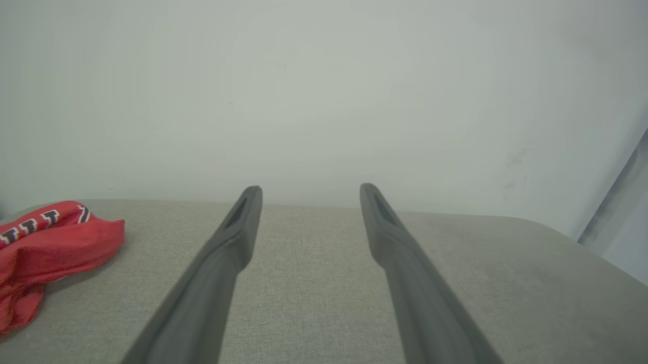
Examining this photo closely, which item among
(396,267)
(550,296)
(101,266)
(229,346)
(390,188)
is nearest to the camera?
(396,267)

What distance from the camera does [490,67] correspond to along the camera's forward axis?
624mm

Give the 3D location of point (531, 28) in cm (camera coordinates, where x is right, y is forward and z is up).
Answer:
(53.5, 60.3, 37.9)

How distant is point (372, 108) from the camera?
61.0 cm

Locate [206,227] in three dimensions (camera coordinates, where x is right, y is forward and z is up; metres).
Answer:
(-0.177, 0.374, -0.079)

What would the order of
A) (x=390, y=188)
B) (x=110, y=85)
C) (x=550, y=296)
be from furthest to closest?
(x=390, y=188) → (x=110, y=85) → (x=550, y=296)

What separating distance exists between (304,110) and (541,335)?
1.794ft

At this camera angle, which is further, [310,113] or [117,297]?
[310,113]

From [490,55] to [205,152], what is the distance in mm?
747

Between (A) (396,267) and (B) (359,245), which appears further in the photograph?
(B) (359,245)

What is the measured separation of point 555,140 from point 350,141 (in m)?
0.683

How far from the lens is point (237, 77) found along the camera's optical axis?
52.9 centimetres

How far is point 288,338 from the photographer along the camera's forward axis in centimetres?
23.2

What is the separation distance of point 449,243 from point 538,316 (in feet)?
0.495

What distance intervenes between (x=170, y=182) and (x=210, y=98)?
227mm

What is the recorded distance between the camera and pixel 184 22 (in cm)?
47.2

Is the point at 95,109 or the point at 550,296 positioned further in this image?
the point at 95,109

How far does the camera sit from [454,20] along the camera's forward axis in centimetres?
56.3

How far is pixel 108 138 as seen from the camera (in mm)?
527

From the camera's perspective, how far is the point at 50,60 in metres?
0.451

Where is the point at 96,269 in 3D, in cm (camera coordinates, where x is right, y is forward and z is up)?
(-25.7, 27.0, -10.7)

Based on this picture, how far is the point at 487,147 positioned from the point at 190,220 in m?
0.782

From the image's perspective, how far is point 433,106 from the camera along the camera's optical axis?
63.7 centimetres
